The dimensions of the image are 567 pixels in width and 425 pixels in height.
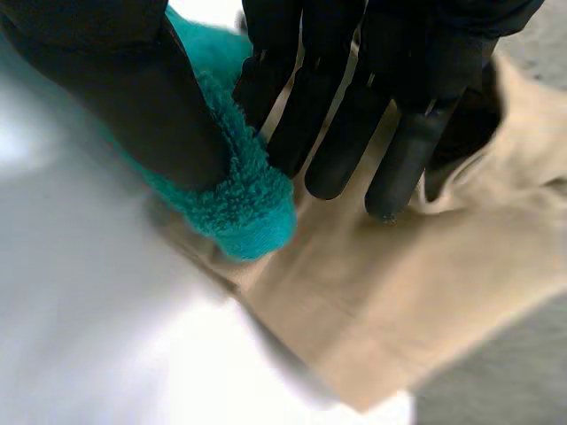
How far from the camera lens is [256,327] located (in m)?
0.284

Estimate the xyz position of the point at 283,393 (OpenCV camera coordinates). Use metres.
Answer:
(0.003, 0.151, 0.285)

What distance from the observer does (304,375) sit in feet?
0.997

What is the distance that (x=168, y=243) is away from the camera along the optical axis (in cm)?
25.2

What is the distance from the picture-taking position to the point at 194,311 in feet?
0.826

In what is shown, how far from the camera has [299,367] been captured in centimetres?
30.3

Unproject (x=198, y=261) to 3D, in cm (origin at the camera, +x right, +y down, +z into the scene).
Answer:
(-6.1, 3.9, 26.4)

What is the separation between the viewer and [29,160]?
204mm

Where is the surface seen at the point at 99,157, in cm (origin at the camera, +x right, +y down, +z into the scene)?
(-12.1, -3.5, 23.3)

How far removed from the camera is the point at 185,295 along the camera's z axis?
25.1 centimetres

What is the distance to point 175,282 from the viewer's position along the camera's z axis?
0.813ft

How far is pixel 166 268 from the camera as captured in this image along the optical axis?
246 mm
